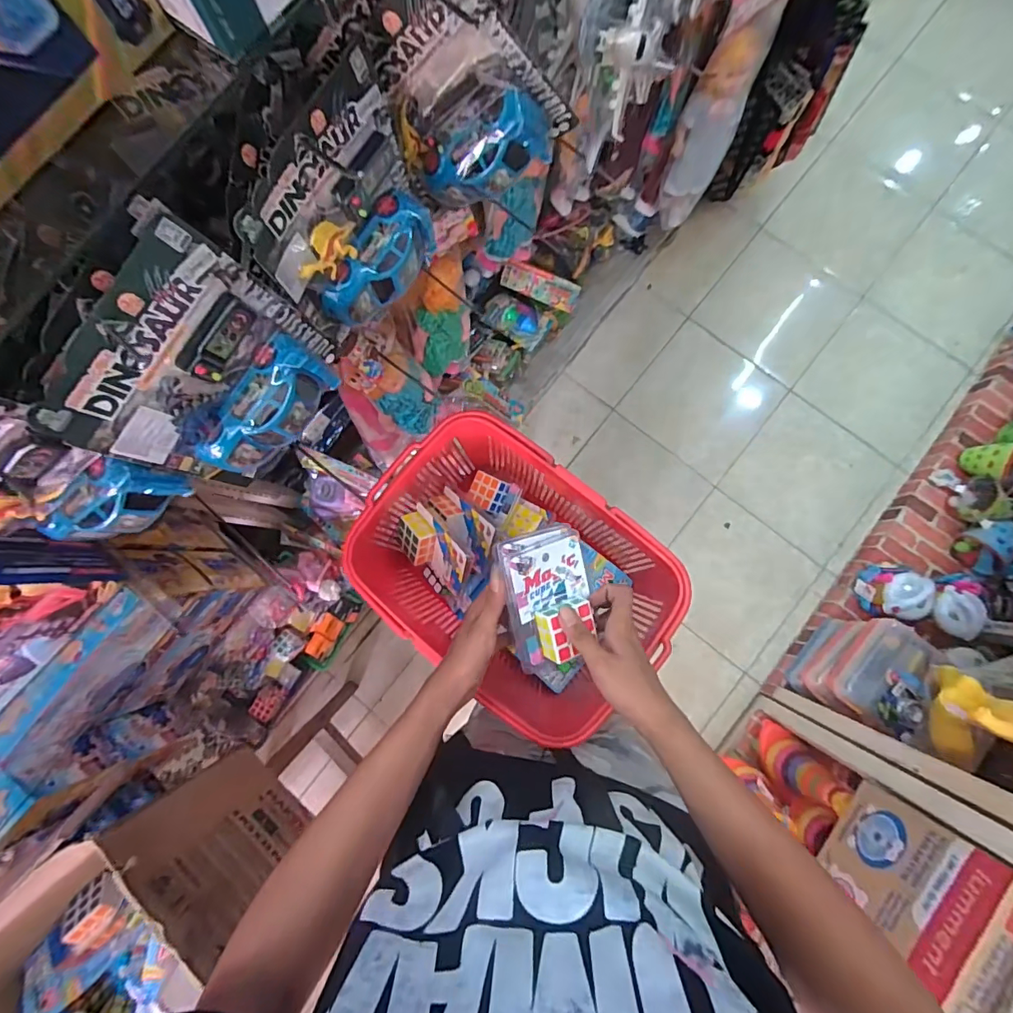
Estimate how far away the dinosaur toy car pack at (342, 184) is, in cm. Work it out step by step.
Endpoints: (385, 96), (253, 258)
Actual span ≈ 21.3 cm
Span in the image = √((385 - 253)² + (258 - 96)²) = 209 px
Focal length ≈ 480 px
Distance from the camera = focal length · actual span / span in the image = 480 · 21.3 / 209 = 48.9 cm
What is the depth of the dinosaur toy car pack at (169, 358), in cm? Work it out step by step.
Endpoints: (91, 309), (292, 445)
Actual span ≈ 22.7 cm
Span in the image = √((292 - 91)² + (445 - 309)²) = 243 px
Distance from the camera = focal length · actual span / span in the image = 480 · 22.7 / 243 = 44.8 cm
